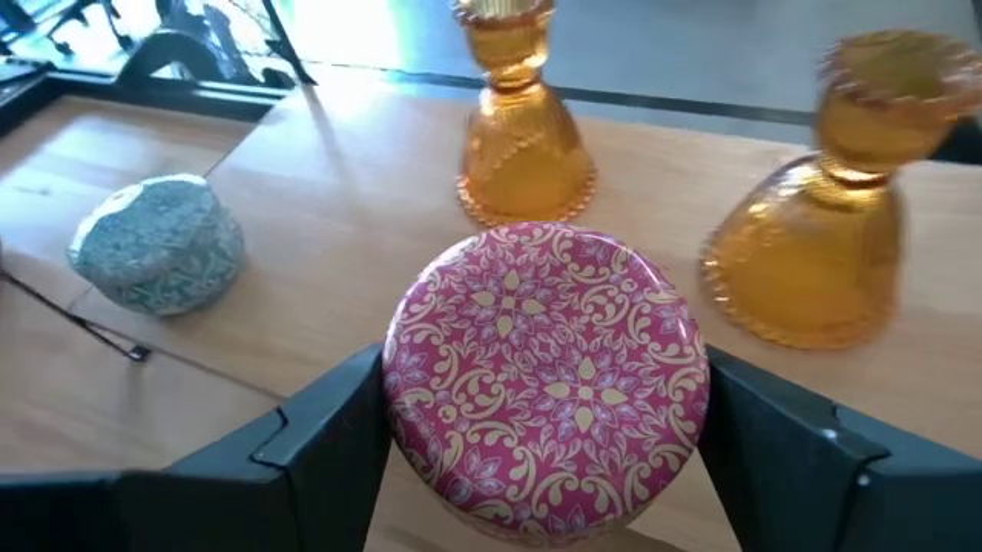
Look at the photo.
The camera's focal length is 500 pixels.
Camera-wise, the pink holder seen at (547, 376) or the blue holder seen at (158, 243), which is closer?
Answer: pink holder
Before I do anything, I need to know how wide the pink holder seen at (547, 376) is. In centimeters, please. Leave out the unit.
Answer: 5.7
